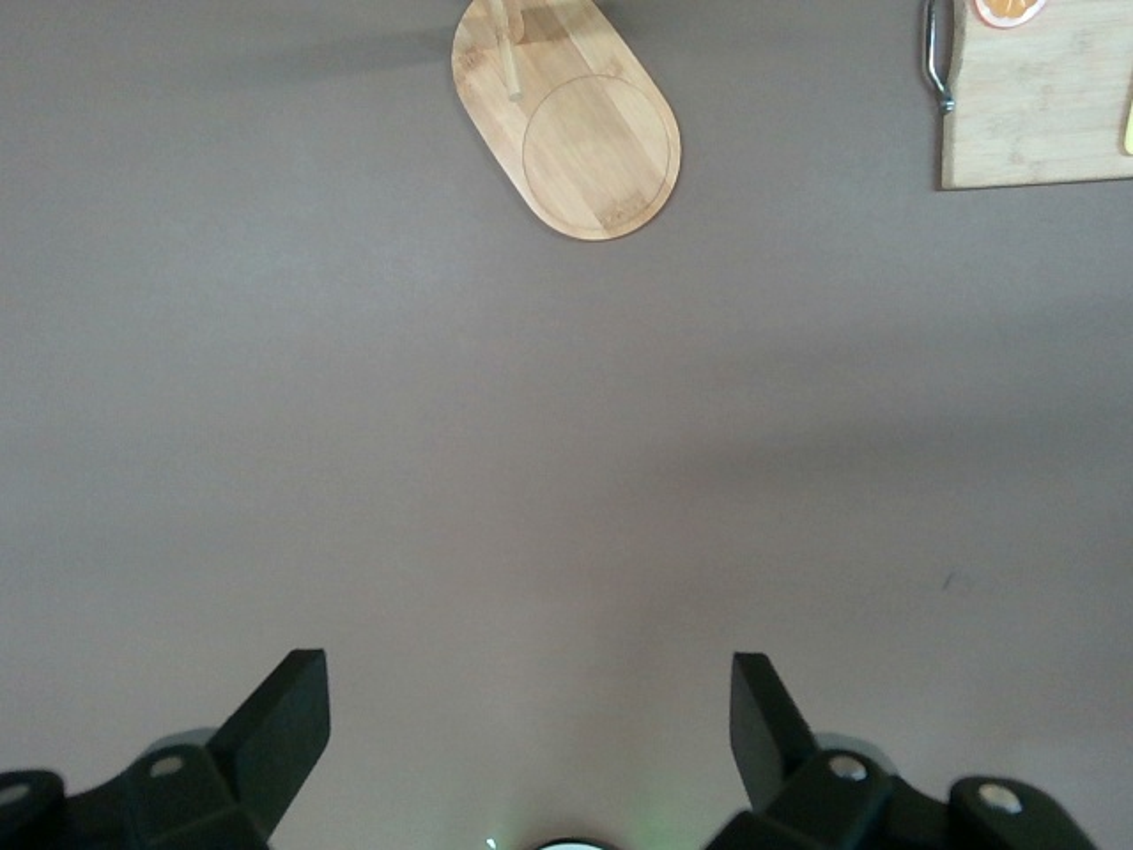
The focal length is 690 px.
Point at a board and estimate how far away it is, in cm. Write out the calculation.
Pixel: (588, 142)
Endpoints: (494, 157), (636, 58)
Apparent span = sqrt((636 - 494)**2 + (157 - 58)**2) = 173 px
Actual span ~ 13.7 cm
Distance = focal length * actual span / apparent span = 690 * 13.7 / 173 = 54.6 cm
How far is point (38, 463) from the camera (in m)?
0.623
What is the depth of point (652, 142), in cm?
55.3
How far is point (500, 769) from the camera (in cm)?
68.2
